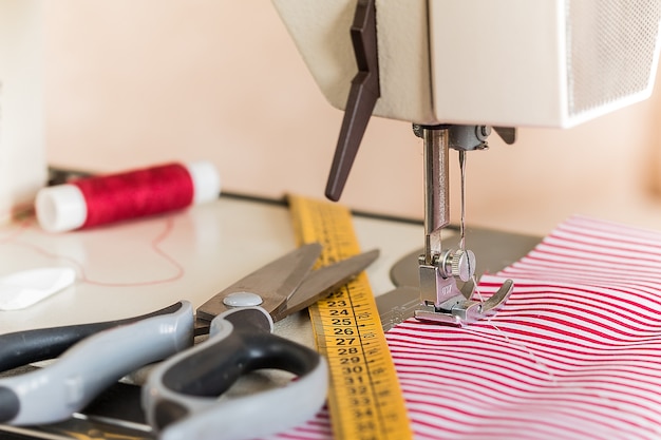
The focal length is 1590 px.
So how long's the spool of thread at column 126, row 195? Answer in cm. No need to be exact. Write numbers in words.
Answer:
Six centimetres
Which of the spool of thread at column 126, row 195 or the sewing machine needle is the shorter distance from the camera?
Answer:
The sewing machine needle
